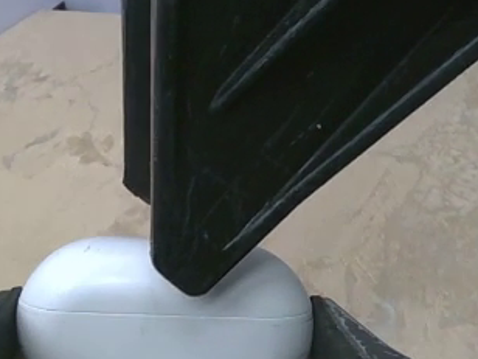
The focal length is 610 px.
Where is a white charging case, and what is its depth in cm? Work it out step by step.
Location: (112, 336)
Endpoints: (17, 318), (311, 332)
Apparent span = √((311 − 17)² + (332 − 318)²) = 294 px
Physical span ≈ 6.4 cm
Distance from the camera = focal length × physical span / apparent span = 610 × 6.4 / 294 = 13.3 cm
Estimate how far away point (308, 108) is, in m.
0.11
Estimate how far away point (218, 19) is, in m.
0.10
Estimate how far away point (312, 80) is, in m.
0.10
